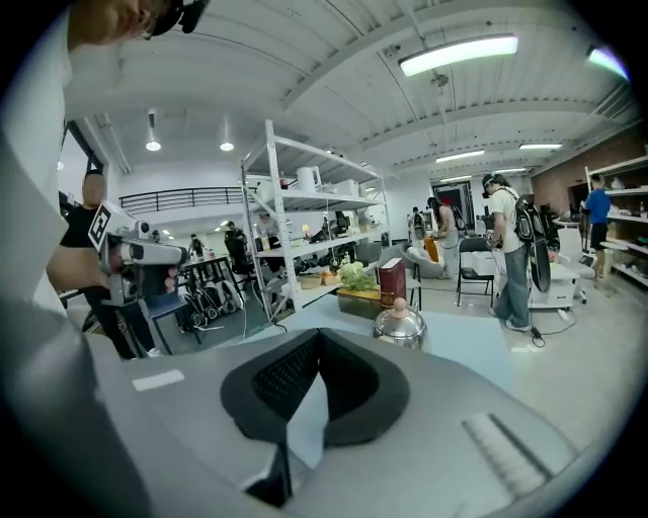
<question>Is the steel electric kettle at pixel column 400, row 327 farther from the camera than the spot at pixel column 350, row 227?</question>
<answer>No.</answer>
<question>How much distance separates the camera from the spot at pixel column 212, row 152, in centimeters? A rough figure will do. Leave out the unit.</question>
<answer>489</answer>
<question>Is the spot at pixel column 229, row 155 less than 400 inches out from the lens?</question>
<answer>Yes.</answer>
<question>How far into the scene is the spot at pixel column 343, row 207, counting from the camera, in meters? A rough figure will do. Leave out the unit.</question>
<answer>2.20</answer>
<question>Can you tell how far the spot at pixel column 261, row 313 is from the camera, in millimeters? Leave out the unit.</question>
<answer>1758</answer>
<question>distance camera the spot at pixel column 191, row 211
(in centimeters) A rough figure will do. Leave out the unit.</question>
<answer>488</answer>
